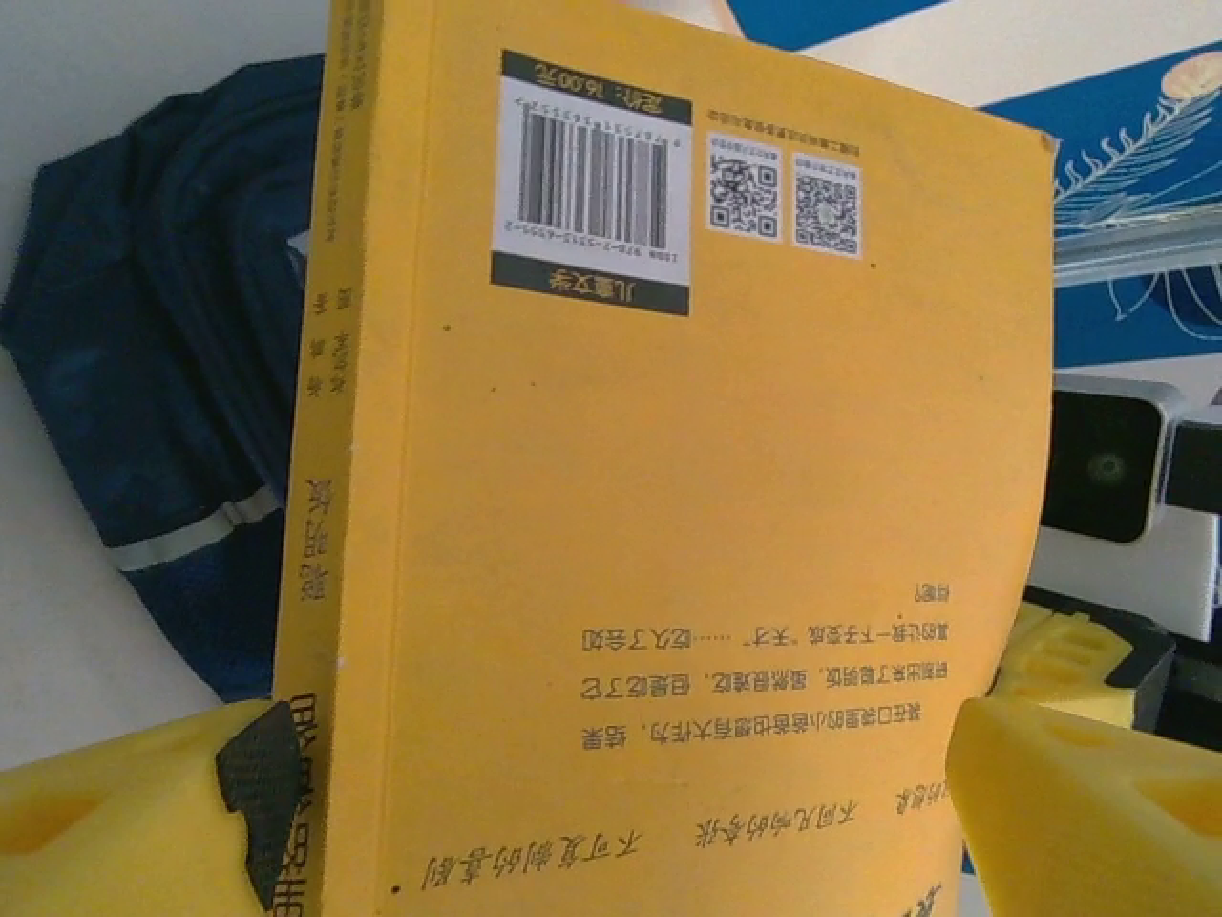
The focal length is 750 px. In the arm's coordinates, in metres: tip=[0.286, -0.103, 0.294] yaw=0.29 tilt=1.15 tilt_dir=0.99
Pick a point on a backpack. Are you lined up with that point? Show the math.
Backpack: at (172, 383)
Spot straight below the gripper: (495, 718)
Offset right in the picture ≈ 0.051 m, after correcting for the viewing angle (in raw pixels, the point is left of the landing spot)
Offset up in the picture ≈ 0.088 m
Picture right, in the arm's axes = (cos(yaw), sin(yaw)) = (cos(0.29), sin(0.29)) = (0.958, 0.286)
Picture up, in the arm's axes = (-sin(yaw), cos(yaw)) = (-0.286, 0.958)
Move = offset right × picture right + offset up × picture up = 0.051 × (0.958, 0.286) + 0.088 × (-0.286, 0.958) = (0.024, 0.099) m
Target = tip + move = (0.286, -0.103) + (0.024, 0.099) = (0.310, -0.004) m
Distance to move = √(0.024² + 0.099²) = 0.102 m
Lined up (within 0.02 m)? 0.102 ≥ 0.02, so no
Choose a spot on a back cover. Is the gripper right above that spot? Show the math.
Back cover: at (669, 478)
Spot straight below the gripper: (495, 718)
Offset right in the picture ≈ 0.019 m
Offset up in the picture ≈ 0.034 m
Picture right, in the arm's axes = (cos(yaw), sin(yaw)) = (cos(0.29), sin(0.29)) = (0.958, 0.286)
Picture up, in the arm's axes = (-sin(yaw), cos(yaw)) = (-0.286, 0.958)
Move = offset right × picture right + offset up × picture up = 0.019 × (0.958, 0.286) + 0.034 × (-0.286, 0.958) = (0.008, 0.038) m
Target = tip + move = (0.286, -0.103) + (0.008, 0.038) = (0.294, -0.065) m
Distance to move = √(0.008² + 0.038²) = 0.039 m
Lined up (within 0.02 m)? 0.039 ≥ 0.02, so no
